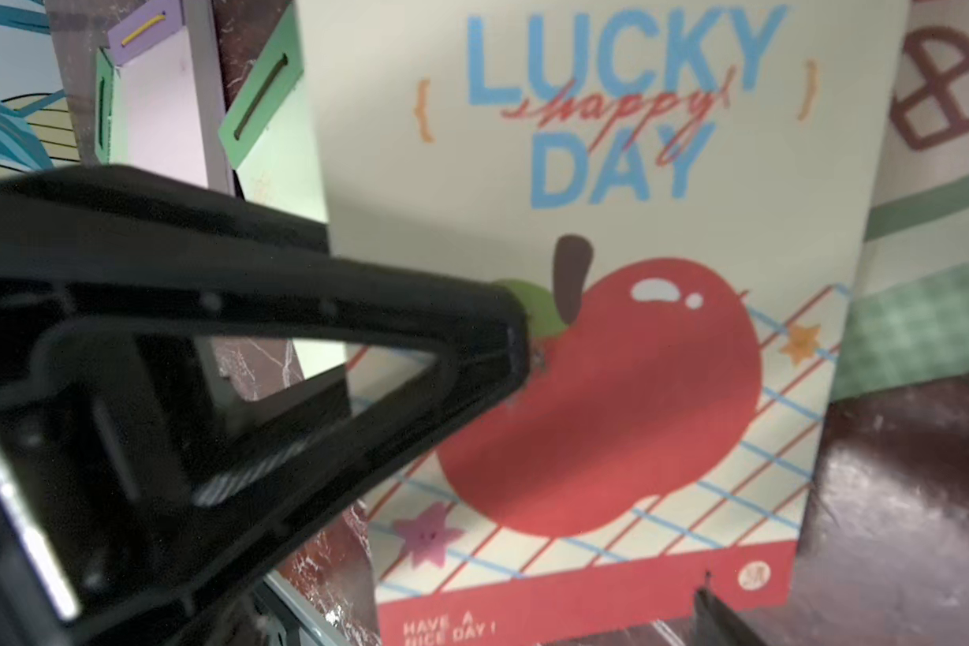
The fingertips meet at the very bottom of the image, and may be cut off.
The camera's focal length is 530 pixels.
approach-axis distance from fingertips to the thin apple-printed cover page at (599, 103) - 0.036 m.
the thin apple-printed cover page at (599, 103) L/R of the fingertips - Right.
